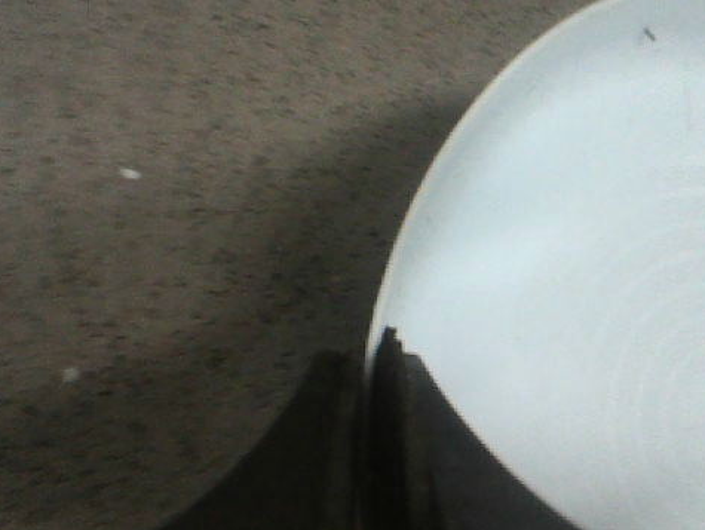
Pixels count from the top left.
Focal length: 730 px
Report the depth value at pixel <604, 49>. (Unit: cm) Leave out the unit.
15.9
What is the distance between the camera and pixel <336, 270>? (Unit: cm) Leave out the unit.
22.6
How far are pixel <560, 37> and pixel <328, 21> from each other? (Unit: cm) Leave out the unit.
12.0
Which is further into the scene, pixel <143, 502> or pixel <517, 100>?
pixel <143, 502>
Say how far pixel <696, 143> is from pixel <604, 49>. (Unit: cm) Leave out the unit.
3.7
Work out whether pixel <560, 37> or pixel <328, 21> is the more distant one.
pixel <328, 21>
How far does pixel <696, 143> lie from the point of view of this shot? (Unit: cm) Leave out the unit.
17.4
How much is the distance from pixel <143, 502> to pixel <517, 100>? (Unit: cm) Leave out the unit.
13.6
